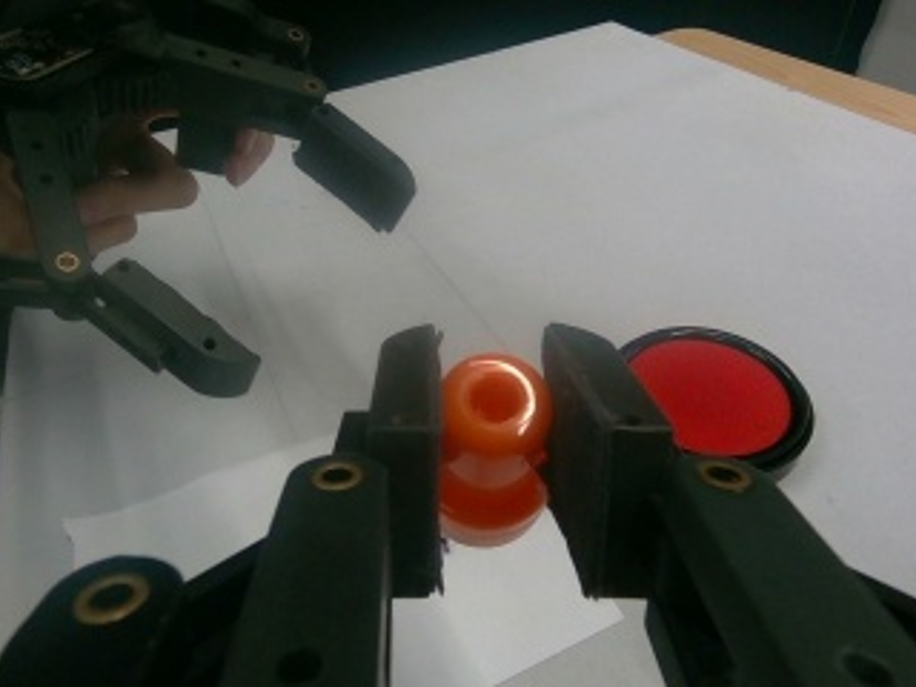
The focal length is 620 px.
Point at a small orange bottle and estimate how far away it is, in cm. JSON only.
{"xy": [493, 390], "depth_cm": 9.7}
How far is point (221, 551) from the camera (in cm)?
20.1
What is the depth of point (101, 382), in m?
0.266
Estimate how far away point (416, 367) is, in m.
0.091
